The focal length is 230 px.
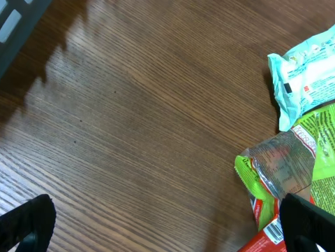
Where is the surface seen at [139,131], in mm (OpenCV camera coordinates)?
(-30, 6, 239)

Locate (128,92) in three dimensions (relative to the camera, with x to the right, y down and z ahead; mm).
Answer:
(-40, -35, 237)

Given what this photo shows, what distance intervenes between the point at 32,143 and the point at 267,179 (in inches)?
9.13

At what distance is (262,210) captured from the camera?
0.23 meters

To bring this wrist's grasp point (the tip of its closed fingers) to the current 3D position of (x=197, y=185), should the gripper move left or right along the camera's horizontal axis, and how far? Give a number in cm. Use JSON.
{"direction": "right", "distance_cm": 3.3}

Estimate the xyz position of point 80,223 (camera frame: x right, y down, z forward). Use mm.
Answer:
(-91, 100, 234)

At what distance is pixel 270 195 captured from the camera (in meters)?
0.21

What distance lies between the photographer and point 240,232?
0.25m

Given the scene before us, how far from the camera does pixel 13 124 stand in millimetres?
225

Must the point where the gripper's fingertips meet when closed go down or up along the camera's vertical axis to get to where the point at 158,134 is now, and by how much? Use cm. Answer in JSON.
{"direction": "up", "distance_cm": 2.5}

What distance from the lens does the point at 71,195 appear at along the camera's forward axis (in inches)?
9.14

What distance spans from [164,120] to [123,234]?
0.420 ft

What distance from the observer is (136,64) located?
0.781ft

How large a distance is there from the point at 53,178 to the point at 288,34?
0.990 feet

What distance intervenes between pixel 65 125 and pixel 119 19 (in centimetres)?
12.3

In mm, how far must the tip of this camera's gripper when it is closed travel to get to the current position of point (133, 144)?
149

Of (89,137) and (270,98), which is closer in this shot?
(89,137)

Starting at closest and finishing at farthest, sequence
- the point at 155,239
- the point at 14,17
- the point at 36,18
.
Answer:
the point at 14,17, the point at 36,18, the point at 155,239

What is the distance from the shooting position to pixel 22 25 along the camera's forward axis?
195 mm

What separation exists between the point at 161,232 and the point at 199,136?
11.1cm

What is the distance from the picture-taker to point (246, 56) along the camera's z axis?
25.2 cm

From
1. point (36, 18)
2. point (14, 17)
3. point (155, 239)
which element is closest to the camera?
point (14, 17)

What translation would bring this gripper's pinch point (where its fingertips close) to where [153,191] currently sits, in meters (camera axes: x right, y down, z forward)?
(-0.015, 0.036, 0.147)

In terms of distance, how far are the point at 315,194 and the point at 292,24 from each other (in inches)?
7.51

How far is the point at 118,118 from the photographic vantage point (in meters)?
0.24
